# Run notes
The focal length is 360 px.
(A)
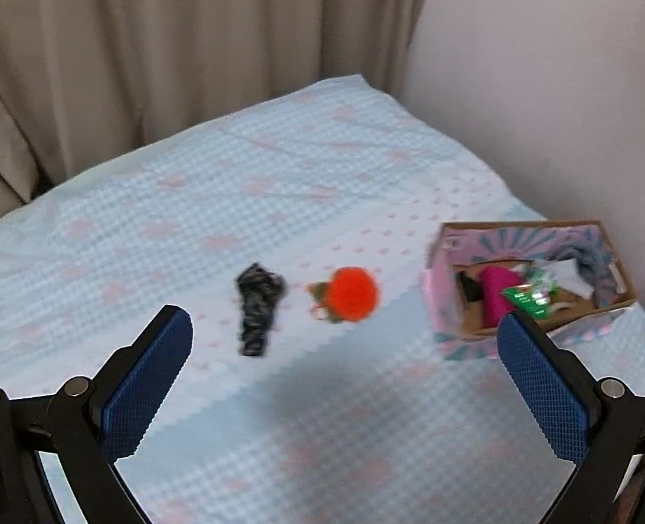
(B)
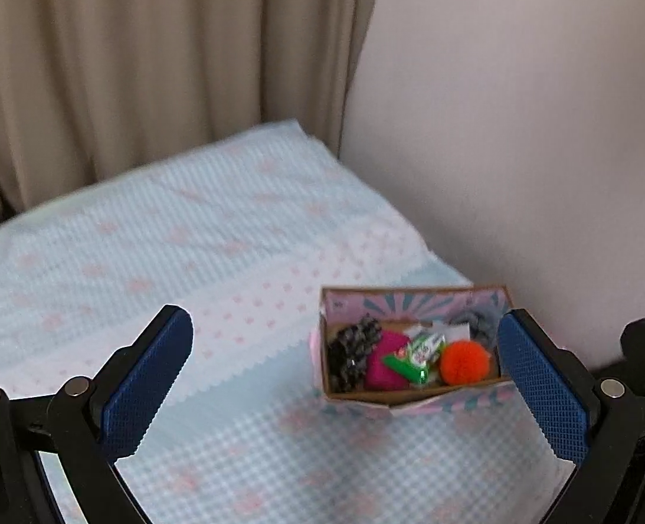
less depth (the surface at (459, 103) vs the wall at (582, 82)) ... The wall at (582, 82).
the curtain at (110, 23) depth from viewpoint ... 20.9 inches.
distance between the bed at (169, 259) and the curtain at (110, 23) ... 20.3 inches.
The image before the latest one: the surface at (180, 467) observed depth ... 16.5 inches.
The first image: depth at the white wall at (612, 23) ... 14.9 inches.
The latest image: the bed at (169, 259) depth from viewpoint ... 27.4 inches.
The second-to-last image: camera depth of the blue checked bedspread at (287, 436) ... 17.8 inches.
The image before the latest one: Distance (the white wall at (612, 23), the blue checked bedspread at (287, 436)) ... 33.8 inches.
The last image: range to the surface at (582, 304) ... 22.3 inches.
